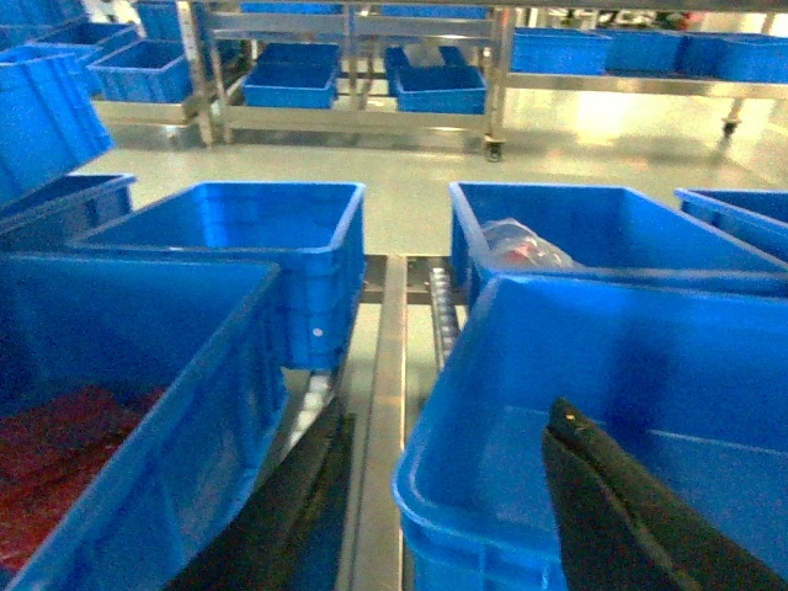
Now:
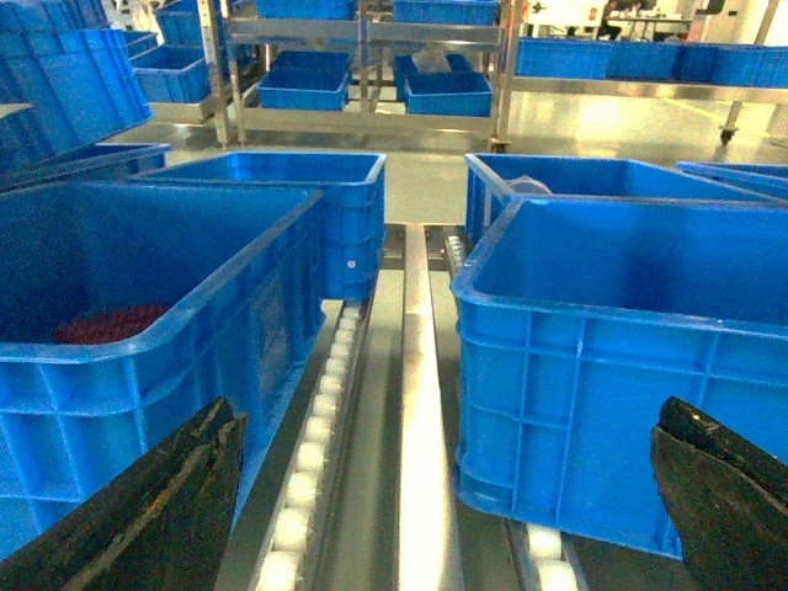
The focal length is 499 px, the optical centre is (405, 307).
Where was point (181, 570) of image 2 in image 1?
on the gripper
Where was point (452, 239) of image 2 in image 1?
[437, 272]
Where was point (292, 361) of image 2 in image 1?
[241, 472]
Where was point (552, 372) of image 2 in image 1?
out of view
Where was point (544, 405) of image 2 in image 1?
out of view
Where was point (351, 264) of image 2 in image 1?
[317, 332]
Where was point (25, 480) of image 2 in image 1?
out of view
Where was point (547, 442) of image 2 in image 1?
out of view
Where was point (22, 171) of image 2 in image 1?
out of view
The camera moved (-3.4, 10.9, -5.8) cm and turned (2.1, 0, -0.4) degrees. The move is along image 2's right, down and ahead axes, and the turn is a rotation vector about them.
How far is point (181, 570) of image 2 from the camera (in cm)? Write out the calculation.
Match in image 1: it moves with the camera, so can't triangulate
Depth by eye ≈ 7.4 cm
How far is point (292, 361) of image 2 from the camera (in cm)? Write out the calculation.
Match in image 1: (241, 472)
Lens distortion: small
Without the rotation = (241, 472) rotated by (-2.1, 0, 0.4) degrees = (238, 491)
Disparity in y = 491 − 361 = 130 px
Pixels from centre = 491 − 307 = 184 px
Depth = (focal length × move down − pixels from centre × move ahead) / disparity = (499 × 10.9 − 184 × (-5.8)) / 130 = (5439.1 − (-1067.2)) / 130 = 6506.3 / 130 = 50.0 cm
